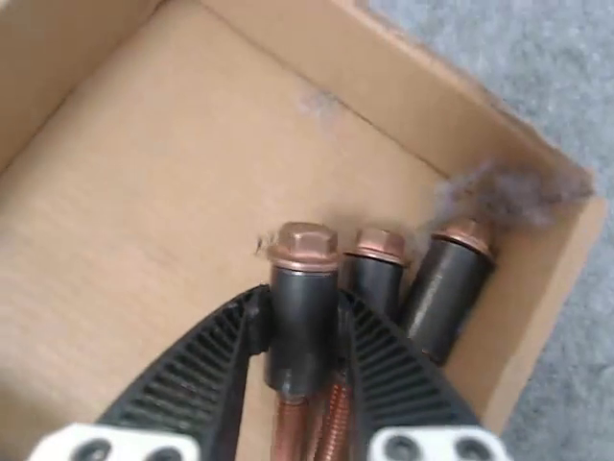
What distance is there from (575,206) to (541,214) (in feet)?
0.034

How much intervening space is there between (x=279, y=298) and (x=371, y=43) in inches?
3.14

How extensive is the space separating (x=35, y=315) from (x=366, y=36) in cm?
13.3

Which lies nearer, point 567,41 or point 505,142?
point 505,142

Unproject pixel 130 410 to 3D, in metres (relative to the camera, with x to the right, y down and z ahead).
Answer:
(-0.034, 0.033, 0.079)

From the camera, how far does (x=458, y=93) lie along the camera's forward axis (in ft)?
0.412

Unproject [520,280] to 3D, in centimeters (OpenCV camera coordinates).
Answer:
(5.8, 1.4, 12.4)

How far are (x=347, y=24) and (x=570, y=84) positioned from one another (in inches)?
4.16

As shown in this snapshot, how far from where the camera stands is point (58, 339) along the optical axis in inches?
5.33

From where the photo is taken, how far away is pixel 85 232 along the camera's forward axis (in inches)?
5.59

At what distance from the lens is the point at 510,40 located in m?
0.177

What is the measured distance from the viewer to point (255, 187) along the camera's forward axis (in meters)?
0.152

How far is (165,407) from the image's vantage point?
0.264 feet

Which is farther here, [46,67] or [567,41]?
[567,41]

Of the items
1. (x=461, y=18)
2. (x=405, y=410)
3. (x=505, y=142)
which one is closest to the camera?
(x=405, y=410)

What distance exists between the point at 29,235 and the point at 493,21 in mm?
190

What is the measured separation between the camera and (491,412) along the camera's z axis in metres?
0.106

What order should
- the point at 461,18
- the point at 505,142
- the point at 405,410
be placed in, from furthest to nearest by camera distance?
the point at 461,18 > the point at 505,142 > the point at 405,410

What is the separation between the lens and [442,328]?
0.136m

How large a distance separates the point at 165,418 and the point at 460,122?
0.113 meters

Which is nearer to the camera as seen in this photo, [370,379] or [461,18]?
[370,379]

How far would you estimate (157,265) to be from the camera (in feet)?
0.470

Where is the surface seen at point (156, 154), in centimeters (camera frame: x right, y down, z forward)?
(-5.5, -2.7, 14.9)
